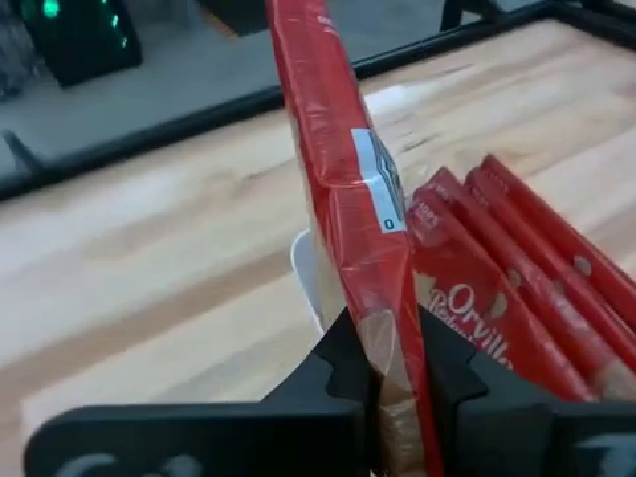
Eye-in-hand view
Q: Tell me whether the point at (534, 268) is closer to the camera than the point at (404, 392). Answer yes or no.
A: No.
Q: From this vantage point, how far off is the point at (376, 432)?
A: 0.072 m.
Q: How far from the camera would you say the point at (412, 115) is?
A: 0.506 m.
